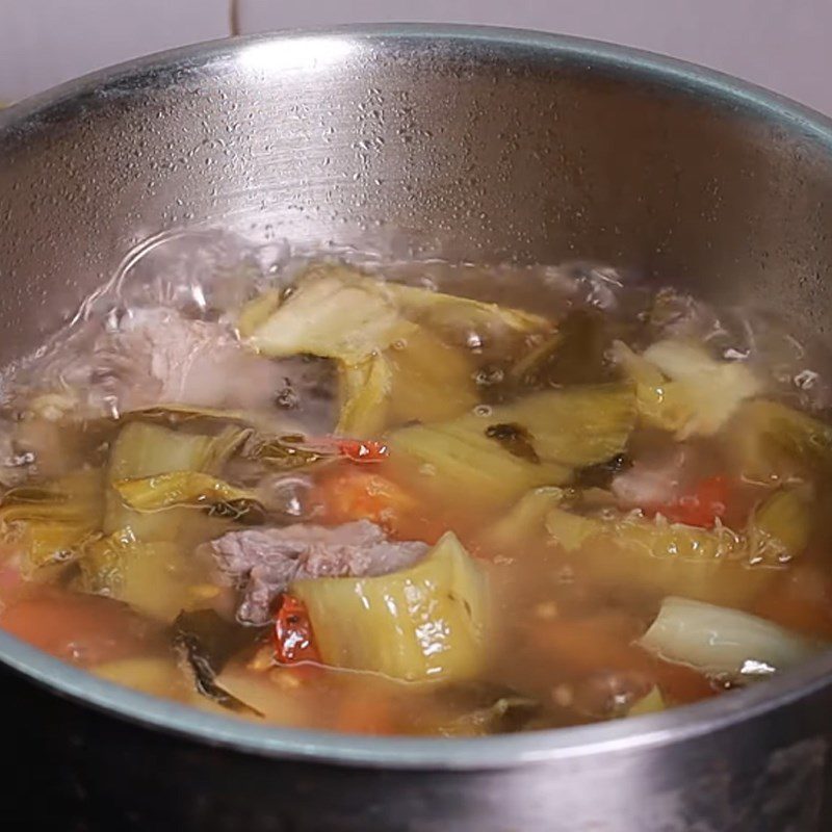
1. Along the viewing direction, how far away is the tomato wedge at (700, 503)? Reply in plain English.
567 millimeters.
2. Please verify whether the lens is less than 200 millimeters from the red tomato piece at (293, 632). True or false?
False.
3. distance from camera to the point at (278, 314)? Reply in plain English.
About 632 millimeters from the camera.
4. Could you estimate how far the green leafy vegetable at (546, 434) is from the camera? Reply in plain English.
586 millimeters or so.
